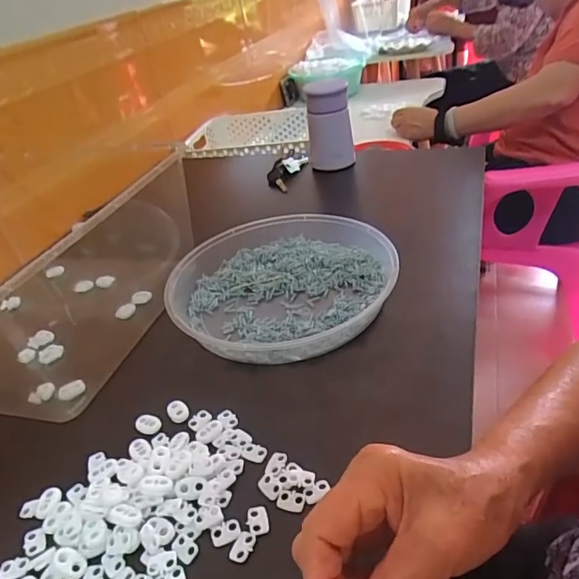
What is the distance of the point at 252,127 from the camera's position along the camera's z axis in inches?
46.07

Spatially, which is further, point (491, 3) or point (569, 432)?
point (491, 3)

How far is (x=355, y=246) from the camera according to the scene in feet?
1.792

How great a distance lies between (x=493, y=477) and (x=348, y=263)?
0.323 m

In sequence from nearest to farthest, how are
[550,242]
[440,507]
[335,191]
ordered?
1. [440,507]
2. [335,191]
3. [550,242]

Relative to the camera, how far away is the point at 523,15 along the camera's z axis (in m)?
1.568

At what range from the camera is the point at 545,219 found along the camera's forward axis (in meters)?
1.040

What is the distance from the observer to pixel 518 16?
162.1 centimetres

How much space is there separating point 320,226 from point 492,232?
26.00 inches

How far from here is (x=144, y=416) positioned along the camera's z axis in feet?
1.297

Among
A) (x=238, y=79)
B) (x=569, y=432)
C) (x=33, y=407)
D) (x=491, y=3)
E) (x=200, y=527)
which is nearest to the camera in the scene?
(x=569, y=432)

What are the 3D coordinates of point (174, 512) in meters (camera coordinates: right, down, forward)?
(-0.078, 0.151, 0.320)

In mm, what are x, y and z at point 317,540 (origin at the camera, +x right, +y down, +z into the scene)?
(13, 113, 211)

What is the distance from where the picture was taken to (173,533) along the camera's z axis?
1.016 feet

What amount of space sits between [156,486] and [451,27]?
7.358ft

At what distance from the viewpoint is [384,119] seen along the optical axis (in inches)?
53.05

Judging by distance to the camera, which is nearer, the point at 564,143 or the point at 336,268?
the point at 336,268

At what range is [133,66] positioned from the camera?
0.994 meters

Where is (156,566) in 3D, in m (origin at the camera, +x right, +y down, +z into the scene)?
(-0.083, 0.173, 0.294)

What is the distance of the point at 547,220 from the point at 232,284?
0.823m

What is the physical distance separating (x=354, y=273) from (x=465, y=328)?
0.132 meters

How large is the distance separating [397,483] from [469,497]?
0.115ft

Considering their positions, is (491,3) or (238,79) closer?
(238,79)
